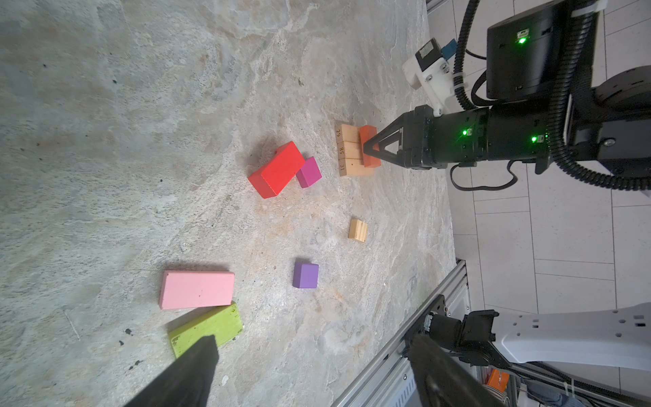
Straight-line range from the fingertips to the lime green block at (220,323): 16.0 centimetres.
Straight-line range from the fingertips to the pink rectangle at (191,289): 15.5 centimetres.
